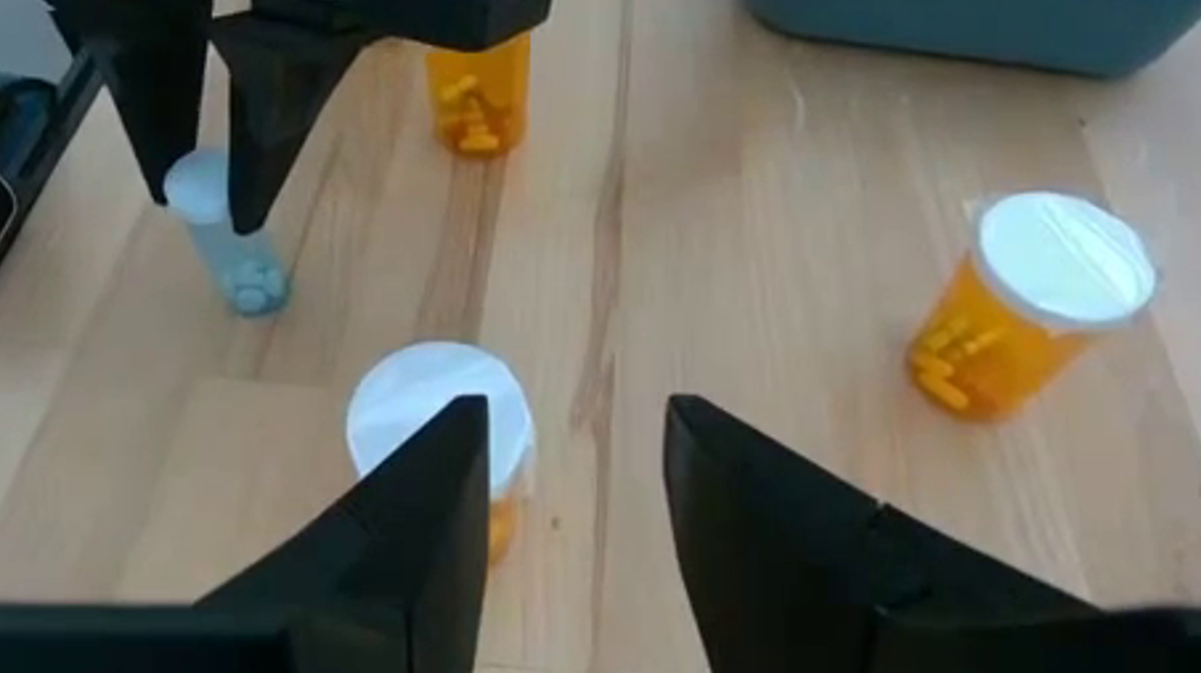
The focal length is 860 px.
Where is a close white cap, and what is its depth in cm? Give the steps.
Location: (1067, 271)
Edge pixels: (982, 260), (1149, 260)
Apparent span = 1149 − 982 = 167 px
True span ≈ 4.5 cm
Depth = focal length × true span / apparent span = 860 × 4.5 / 167 = 23.2 cm
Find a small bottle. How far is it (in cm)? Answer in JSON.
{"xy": [242, 260], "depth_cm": 27.9}
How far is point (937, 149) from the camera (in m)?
0.346
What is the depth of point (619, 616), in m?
0.244
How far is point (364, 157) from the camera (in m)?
0.350
